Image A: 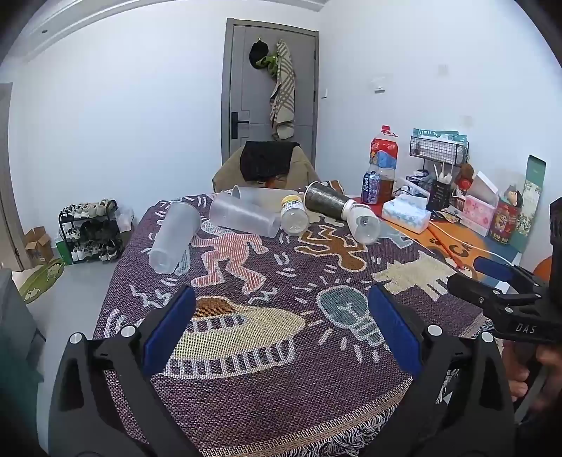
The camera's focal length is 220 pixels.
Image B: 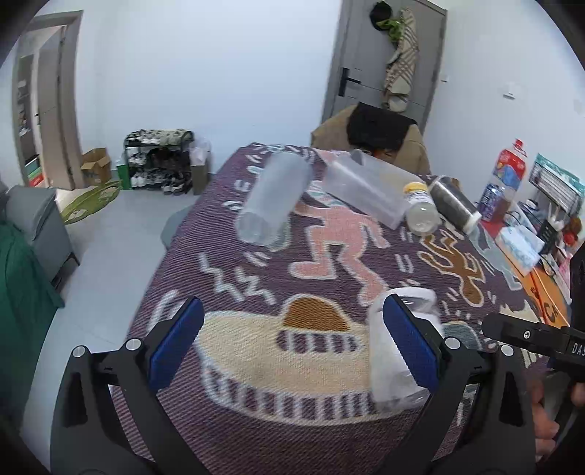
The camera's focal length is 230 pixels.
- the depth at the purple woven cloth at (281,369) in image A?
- About 0.203 m.
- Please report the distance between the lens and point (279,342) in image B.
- About 0.193 m.
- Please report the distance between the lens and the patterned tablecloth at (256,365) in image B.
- About 0.171 m.
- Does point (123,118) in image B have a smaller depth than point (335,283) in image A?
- No.
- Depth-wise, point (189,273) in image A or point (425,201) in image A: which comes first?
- Point (189,273) in image A.
